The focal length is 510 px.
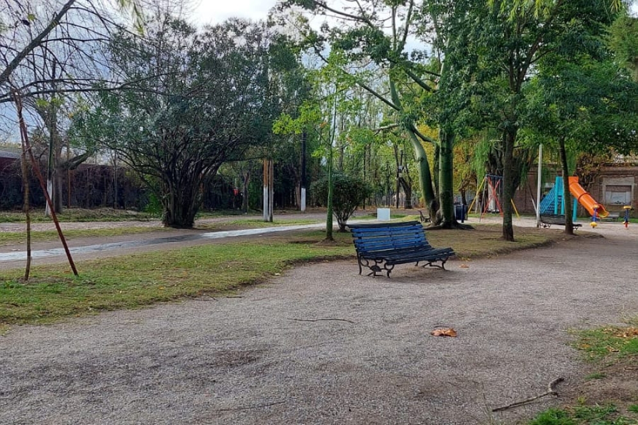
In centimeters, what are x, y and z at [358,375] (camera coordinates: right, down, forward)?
(31, 128, 402)

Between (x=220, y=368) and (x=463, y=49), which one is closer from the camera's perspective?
(x=220, y=368)

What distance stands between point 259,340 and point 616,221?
1363 inches

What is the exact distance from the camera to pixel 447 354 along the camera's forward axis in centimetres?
460

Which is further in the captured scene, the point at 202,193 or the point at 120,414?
the point at 202,193

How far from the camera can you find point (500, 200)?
39750 millimetres

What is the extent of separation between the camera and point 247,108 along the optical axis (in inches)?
730

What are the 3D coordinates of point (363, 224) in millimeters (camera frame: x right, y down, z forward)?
(2167, 557, 24797)

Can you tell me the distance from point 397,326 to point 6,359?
147 inches

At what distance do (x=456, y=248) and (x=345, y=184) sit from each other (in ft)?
15.2

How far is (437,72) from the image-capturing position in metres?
21.6

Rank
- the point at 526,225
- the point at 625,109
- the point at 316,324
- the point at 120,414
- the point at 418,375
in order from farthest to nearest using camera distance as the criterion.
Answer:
the point at 526,225 → the point at 625,109 → the point at 316,324 → the point at 418,375 → the point at 120,414

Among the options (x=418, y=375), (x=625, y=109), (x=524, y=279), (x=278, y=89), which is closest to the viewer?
(x=418, y=375)

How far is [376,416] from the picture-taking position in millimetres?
3285

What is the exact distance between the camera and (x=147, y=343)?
490cm

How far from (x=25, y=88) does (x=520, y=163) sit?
34.7m

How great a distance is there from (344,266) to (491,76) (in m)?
8.03

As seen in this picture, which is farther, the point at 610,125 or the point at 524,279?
the point at 610,125

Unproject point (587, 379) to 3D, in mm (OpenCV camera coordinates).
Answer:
(2054, 1282, 3936)

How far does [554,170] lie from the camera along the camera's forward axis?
40.7 metres

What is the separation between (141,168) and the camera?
20.5 m

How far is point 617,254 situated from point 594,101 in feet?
13.3

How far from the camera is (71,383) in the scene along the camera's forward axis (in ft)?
12.6
